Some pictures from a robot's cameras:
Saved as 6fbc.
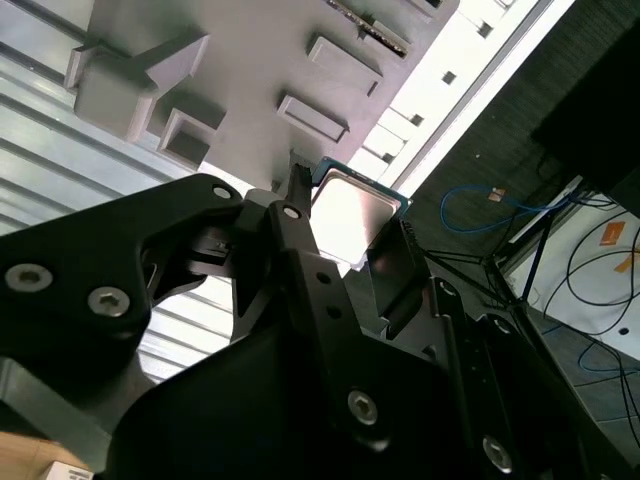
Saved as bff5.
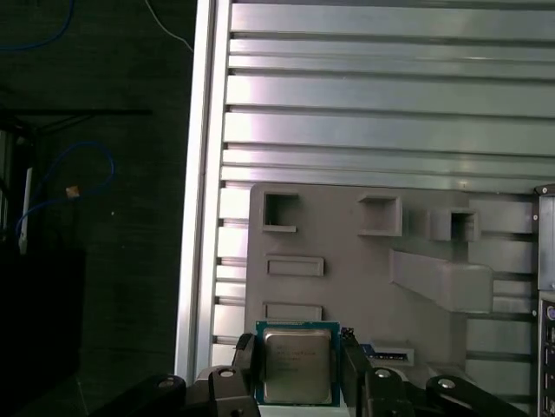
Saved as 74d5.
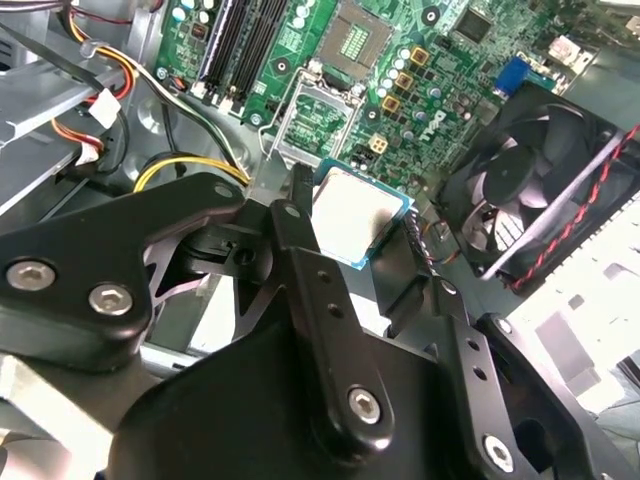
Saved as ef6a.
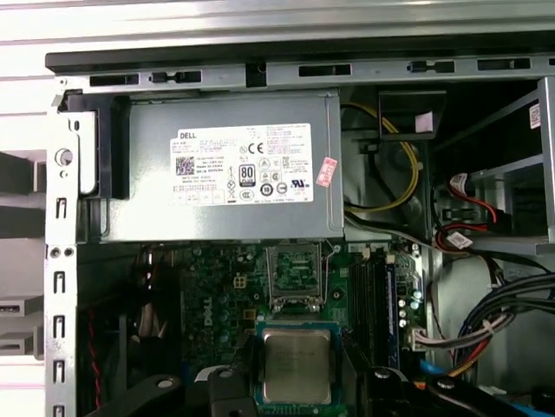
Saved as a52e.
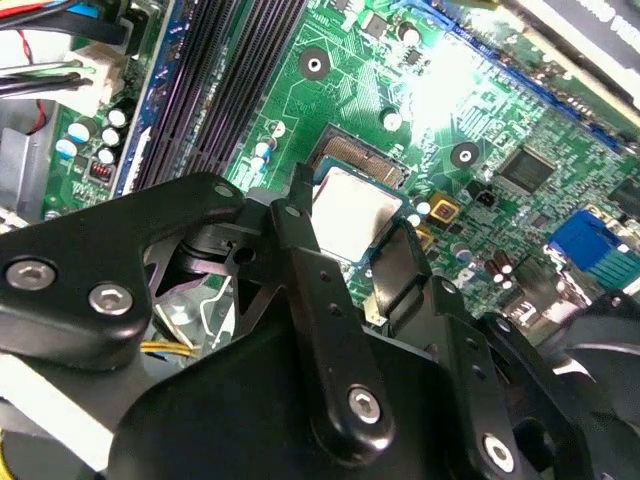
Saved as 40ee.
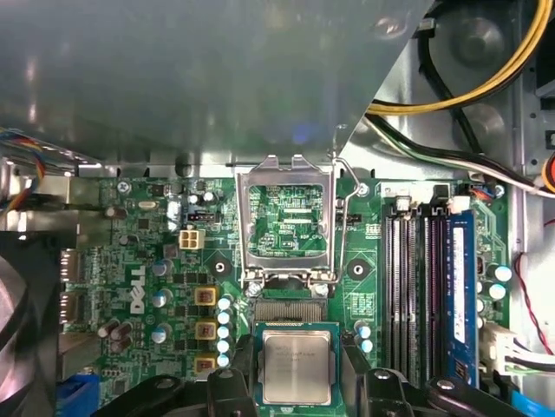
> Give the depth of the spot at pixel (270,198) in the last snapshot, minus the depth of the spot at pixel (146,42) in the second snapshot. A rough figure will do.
-1.1 m.
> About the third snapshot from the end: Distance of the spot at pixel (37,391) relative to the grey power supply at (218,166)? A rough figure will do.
0.3 m.
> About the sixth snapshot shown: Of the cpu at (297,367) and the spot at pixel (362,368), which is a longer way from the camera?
The cpu at (297,367).
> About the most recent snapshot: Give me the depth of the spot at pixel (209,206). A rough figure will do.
0.2 m.
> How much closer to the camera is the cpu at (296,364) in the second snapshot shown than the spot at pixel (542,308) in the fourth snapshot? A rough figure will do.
0.1 m.
